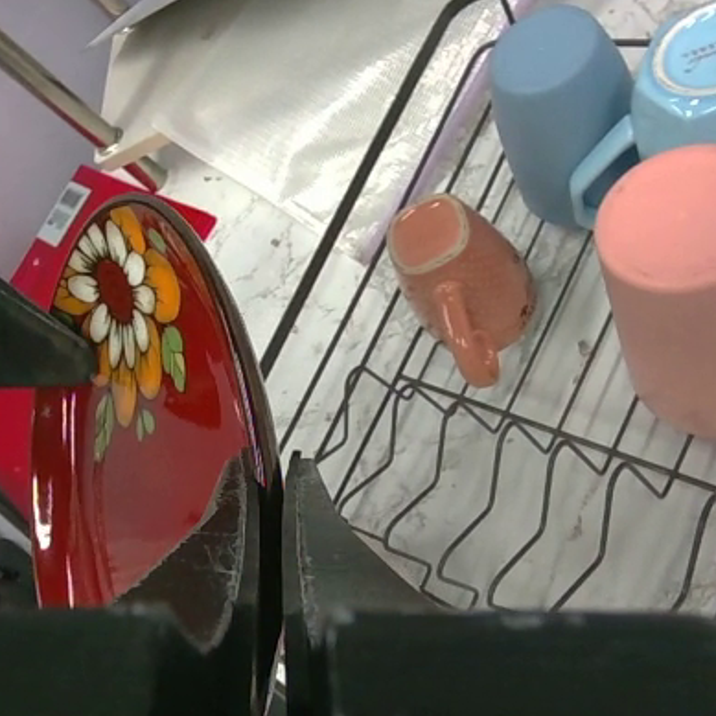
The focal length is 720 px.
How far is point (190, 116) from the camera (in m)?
0.600
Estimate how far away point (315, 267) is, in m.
0.401
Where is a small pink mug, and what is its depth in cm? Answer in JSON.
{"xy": [459, 280], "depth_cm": 35.9}
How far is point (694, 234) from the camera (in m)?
0.246
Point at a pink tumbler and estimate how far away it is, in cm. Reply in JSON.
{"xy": [713, 288], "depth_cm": 24.1}
